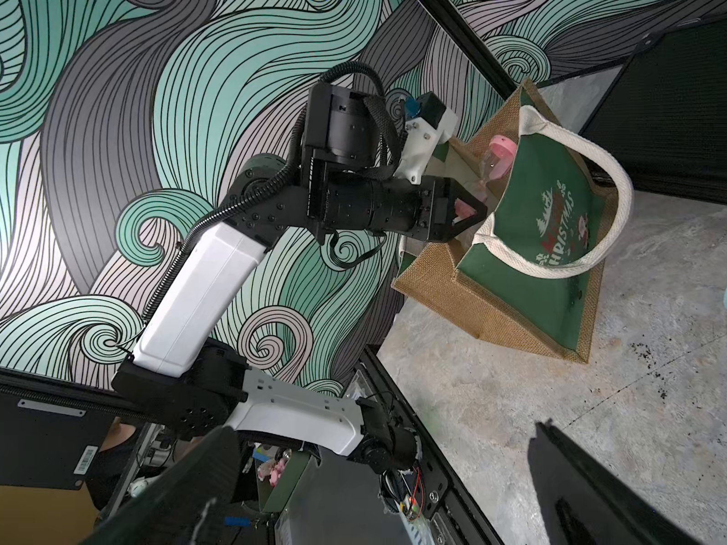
nearer the camera, the spot at pixel (712, 237) or the spot at pixel (147, 436):
The spot at pixel (712, 237).
sensor-to-green panel @ (540, 226) distance:
34.5 centimeters.
estimated depth of the spot at pixel (118, 132):
53.6 centimeters.
